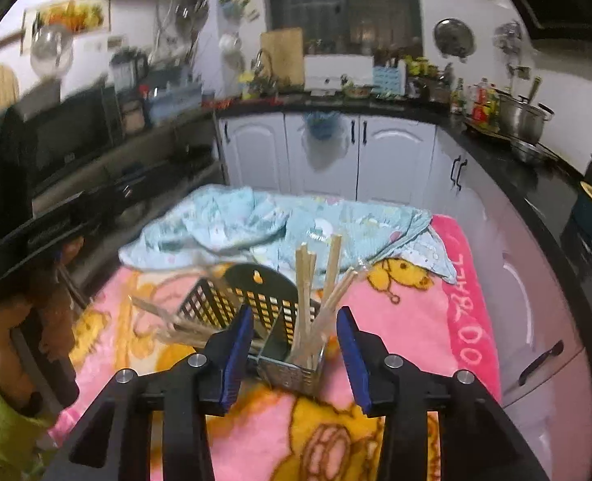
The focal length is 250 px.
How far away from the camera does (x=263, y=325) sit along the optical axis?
319 millimetres

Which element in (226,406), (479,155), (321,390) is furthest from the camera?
(479,155)

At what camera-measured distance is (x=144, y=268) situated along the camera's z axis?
49.3 centimetres

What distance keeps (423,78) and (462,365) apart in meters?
1.689

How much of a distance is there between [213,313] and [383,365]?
28.7cm

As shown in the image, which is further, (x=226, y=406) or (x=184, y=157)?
(x=184, y=157)

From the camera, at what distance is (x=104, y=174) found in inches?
39.89

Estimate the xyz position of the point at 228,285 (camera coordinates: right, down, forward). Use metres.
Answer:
(-0.081, 0.055, 0.293)

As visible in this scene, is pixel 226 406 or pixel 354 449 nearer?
pixel 226 406

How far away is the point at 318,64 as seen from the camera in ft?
4.842

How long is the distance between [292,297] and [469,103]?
168.2cm

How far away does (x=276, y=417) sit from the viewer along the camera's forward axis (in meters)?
0.260

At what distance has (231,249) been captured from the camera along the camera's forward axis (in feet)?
1.634

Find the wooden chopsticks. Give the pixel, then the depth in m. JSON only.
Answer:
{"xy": [305, 294], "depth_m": 0.245}

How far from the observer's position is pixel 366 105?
3.731 feet

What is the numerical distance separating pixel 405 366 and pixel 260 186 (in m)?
1.592

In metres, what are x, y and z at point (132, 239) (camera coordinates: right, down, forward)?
(-0.705, -0.013, 0.914)

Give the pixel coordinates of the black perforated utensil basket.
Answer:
(257, 302)

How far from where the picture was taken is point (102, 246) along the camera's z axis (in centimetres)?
83.8
